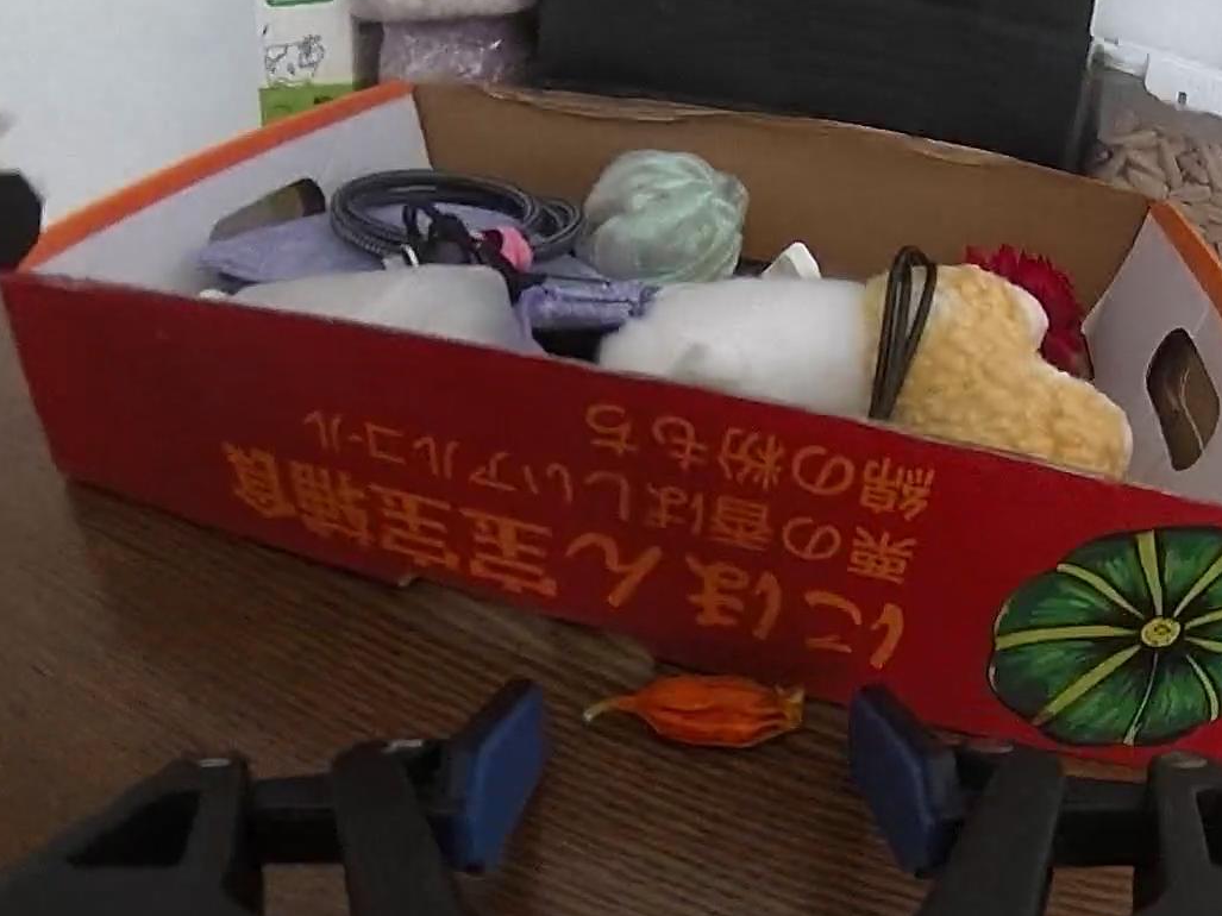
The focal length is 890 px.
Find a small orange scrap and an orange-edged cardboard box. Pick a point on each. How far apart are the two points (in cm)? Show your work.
Small orange scrap: pixel (697, 711), depth ≈ 16.6 cm
Orange-edged cardboard box: pixel (1035, 603), depth ≈ 15.0 cm
Difference in the image plane ≈ 6.4 cm
Depth difference = 16.6 - 15.0 = 1.6 cm
Total distance = √(difference in the image plane² + depth difference²) = √(6.4² + 1.6²) = 6.6 cm
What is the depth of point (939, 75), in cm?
33.7
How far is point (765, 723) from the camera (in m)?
0.167
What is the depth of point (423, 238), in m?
0.246
